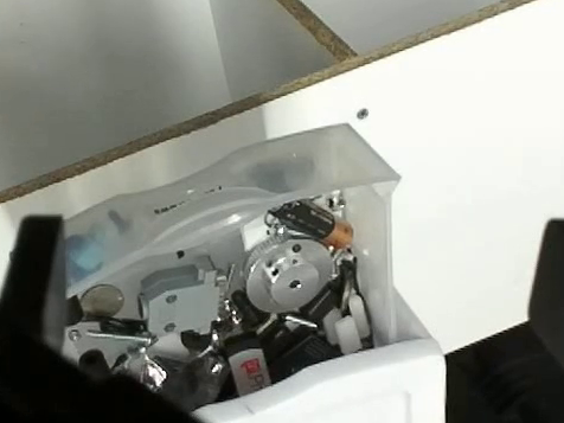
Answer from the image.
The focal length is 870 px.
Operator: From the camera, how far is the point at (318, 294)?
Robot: 42.6 cm
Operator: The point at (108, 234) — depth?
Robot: 36.3 cm
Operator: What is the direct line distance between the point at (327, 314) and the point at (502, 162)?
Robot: 24.2 cm
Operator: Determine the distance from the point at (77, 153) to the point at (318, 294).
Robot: 46.1 cm
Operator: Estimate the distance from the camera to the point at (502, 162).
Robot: 62.3 cm
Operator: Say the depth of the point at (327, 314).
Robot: 43.4 cm
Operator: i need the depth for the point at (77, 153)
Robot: 82.3 cm
